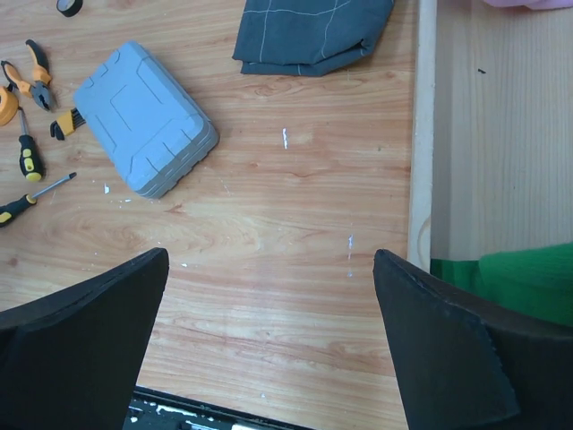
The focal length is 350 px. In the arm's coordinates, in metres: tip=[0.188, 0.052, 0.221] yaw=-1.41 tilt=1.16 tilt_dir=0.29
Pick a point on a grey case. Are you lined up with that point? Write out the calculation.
Grey case: at (154, 132)
Going straight down, the gripper lands at: (336, 288)
Offset right in the picture: about -0.198 m
Offset up in the picture: about 0.177 m
Picture right, in the arm's axes = (cos(yaw), sin(yaw)) = (cos(-1.41), sin(-1.41)) = (0.160, -0.987)
Picture up, in the arm's axes = (-sin(yaw), cos(yaw)) = (0.987, 0.160)
Move = offset right * picture right + offset up * picture up = -0.198 * (0.160, -0.987) + 0.177 * (0.987, 0.160) = (0.143, 0.224) m
Goal = tip + move = (0.188, 0.052) + (0.143, 0.224) = (0.331, 0.276) m
Distance to move = sqrt(0.143^2 + 0.224^2) = 0.266 m
Lined up (within 0.02 m)? 0.266 >= 0.02, so no
